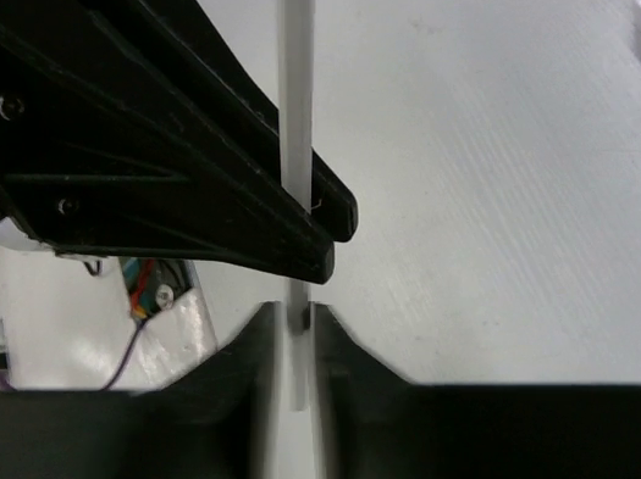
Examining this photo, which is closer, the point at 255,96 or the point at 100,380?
the point at 255,96

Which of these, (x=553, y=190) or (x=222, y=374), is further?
(x=553, y=190)

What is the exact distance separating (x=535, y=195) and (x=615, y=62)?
93 millimetres

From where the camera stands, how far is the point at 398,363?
1.243 feet

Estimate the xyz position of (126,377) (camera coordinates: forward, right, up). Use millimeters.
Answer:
(584, -243, -172)

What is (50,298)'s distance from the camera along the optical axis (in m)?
0.72

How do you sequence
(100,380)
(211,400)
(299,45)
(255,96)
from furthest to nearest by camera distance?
1. (100,380)
2. (255,96)
3. (299,45)
4. (211,400)

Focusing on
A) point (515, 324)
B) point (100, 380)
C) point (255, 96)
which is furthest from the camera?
point (100, 380)

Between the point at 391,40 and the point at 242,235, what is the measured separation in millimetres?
346

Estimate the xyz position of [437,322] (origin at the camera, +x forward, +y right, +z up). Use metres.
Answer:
(0.363, 0.087, -0.062)

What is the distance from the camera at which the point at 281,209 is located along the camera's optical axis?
107mm

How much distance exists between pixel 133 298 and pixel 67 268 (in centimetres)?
20.1

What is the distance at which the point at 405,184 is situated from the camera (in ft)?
1.27

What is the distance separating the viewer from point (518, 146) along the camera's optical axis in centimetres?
34.1

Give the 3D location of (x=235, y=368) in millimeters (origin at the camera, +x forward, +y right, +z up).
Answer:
(90, -16, -24)

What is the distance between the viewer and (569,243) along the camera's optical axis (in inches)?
12.51

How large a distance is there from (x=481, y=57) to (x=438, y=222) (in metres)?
0.12

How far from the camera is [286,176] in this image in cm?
11.5

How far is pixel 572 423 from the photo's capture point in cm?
3.3

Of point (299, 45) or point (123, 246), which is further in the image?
point (123, 246)

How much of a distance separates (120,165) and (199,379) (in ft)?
0.18

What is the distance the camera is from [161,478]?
0.132 feet

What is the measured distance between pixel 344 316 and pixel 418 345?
0.227ft
